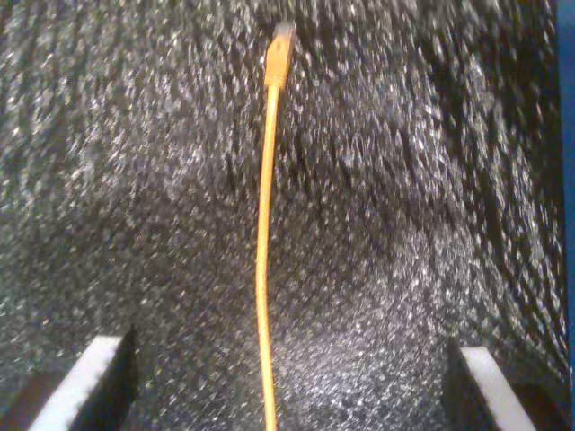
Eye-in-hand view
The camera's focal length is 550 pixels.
range pixel (533,80) to pixel (362,68) (millimetres) ... 99
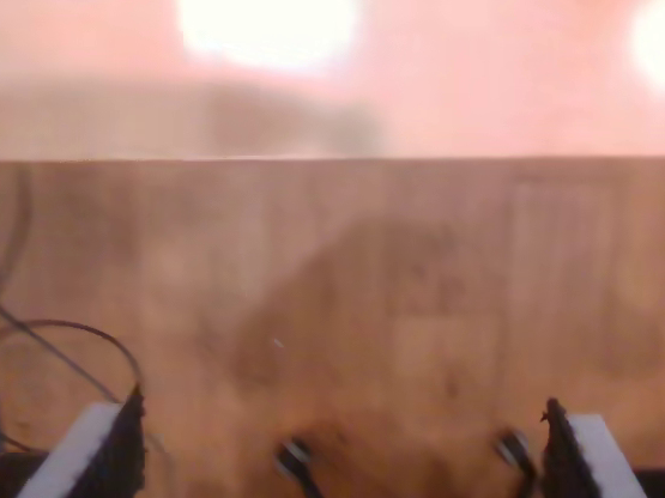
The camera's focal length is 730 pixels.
range pixel (187,109) to pixel (298,168) (millimetres) ... 53
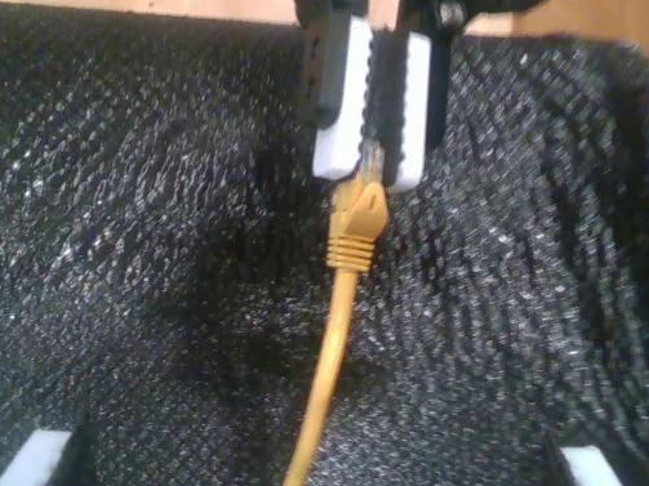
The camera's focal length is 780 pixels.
range pixel (487,319) to pixel (63,221) (millimetres) ... 277
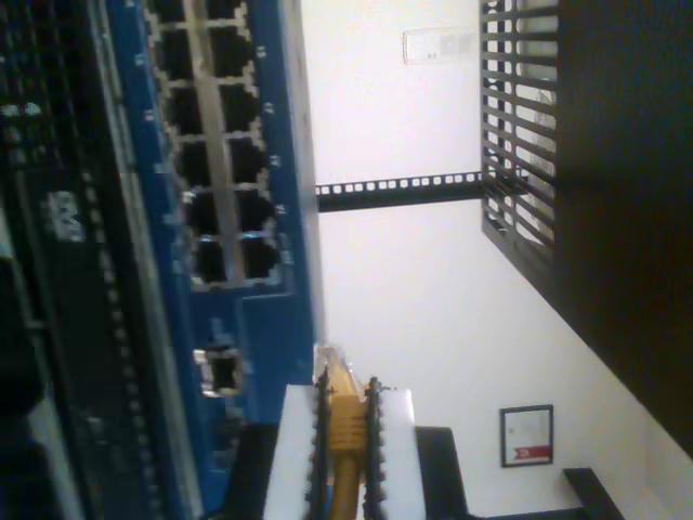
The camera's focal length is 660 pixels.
range pixel (392,347) to pixel (425,219) (millimetres) ... 603
